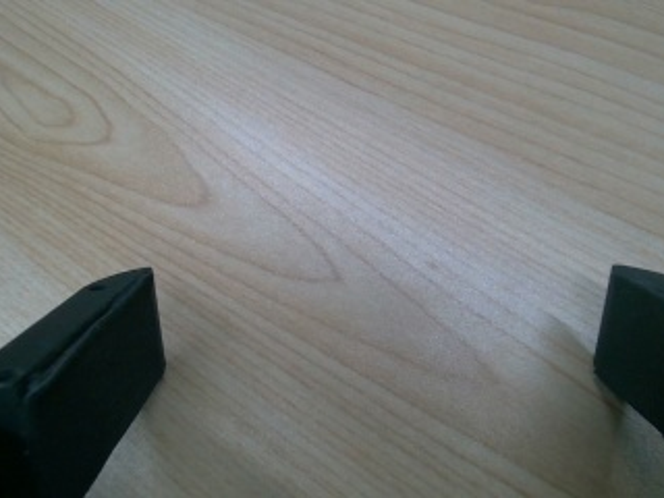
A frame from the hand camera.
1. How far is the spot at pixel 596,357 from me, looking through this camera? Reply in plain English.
That's 0.093 m.
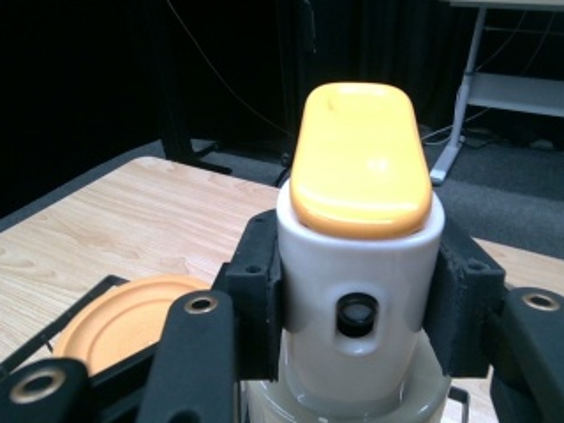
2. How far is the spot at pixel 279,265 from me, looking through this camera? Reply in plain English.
That's 0.079 m.
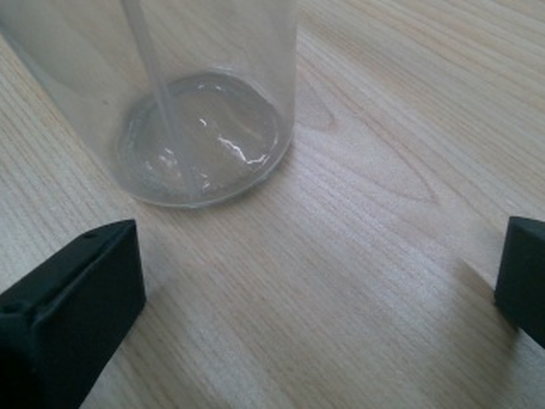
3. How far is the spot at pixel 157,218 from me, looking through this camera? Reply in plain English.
That's 0.108 m.
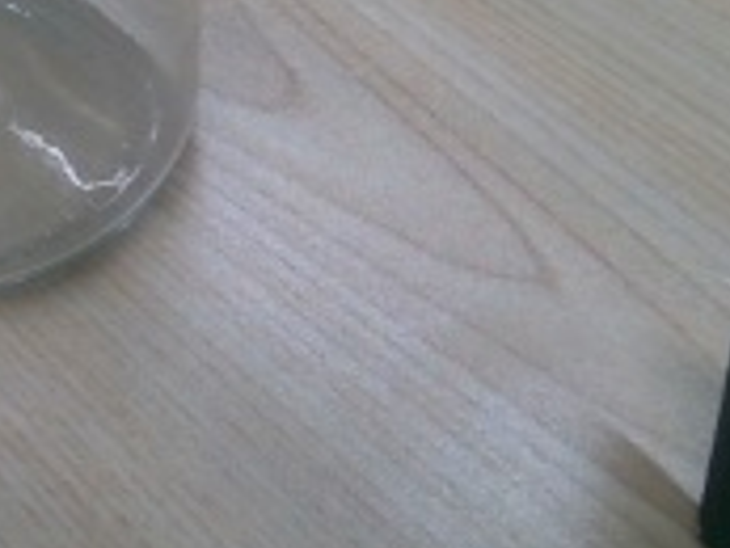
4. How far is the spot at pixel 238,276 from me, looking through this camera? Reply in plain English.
That's 0.109 m.
